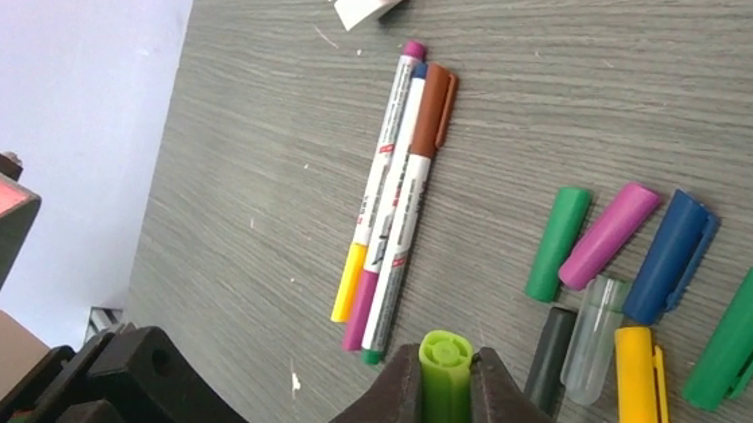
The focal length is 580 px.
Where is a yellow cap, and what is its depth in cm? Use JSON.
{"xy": [643, 416], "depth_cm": 17.6}
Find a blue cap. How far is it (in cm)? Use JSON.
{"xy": [691, 224], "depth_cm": 17.1}
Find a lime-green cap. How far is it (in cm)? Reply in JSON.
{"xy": [445, 349], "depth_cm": 13.0}
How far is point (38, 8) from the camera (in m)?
0.507
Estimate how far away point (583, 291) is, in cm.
19.9
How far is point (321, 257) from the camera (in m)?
0.325
